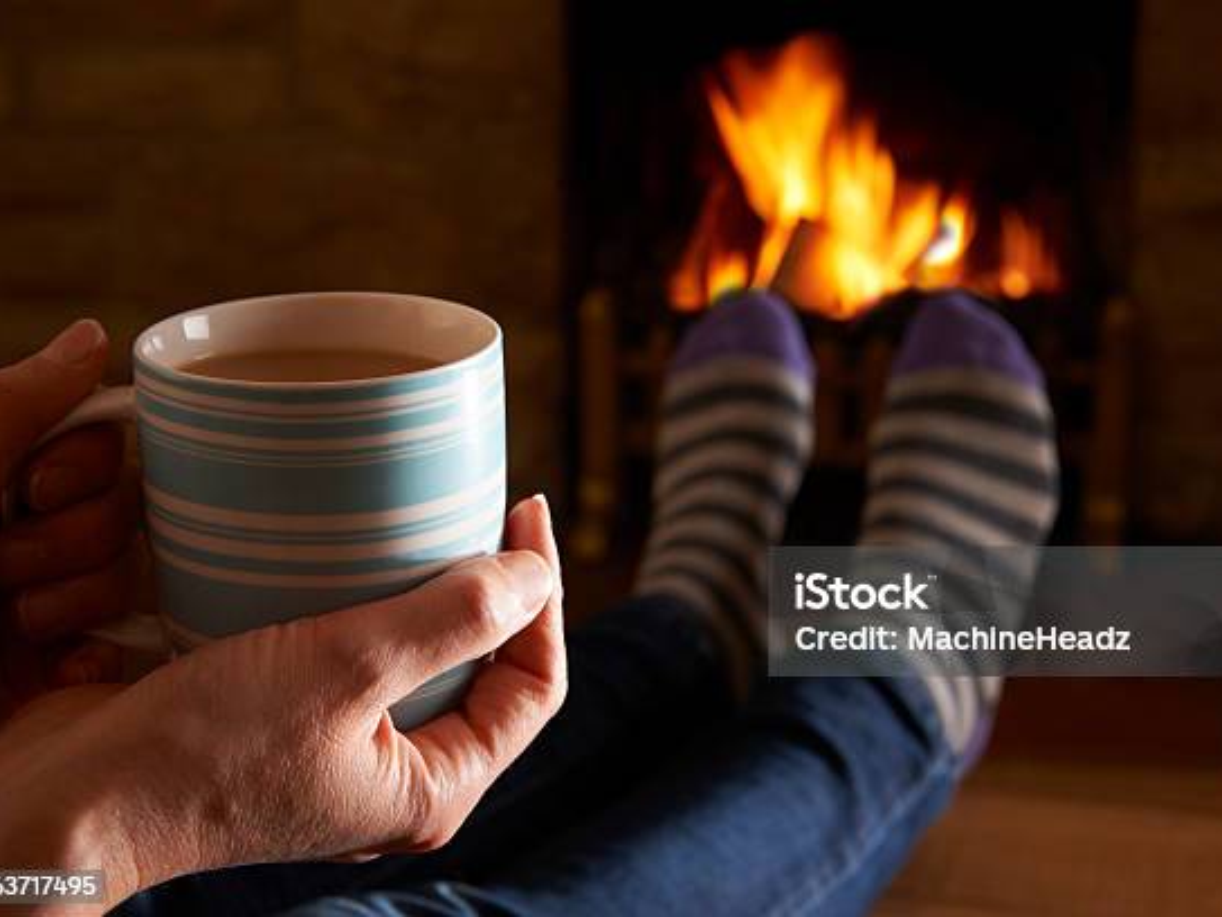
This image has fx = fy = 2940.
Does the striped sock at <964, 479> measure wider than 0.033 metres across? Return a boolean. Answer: True
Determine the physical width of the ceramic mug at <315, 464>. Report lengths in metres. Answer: roughly 0.096 metres
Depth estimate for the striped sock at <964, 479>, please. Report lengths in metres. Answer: Roughly 1.270 metres from the viewpoint.
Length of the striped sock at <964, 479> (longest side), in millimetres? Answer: My estimate is 201 millimetres.
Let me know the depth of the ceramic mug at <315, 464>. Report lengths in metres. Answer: Its depth is about 0.755 metres.
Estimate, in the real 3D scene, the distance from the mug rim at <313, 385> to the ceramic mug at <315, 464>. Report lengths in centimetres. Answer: About 2.1 centimetres, straight-line.
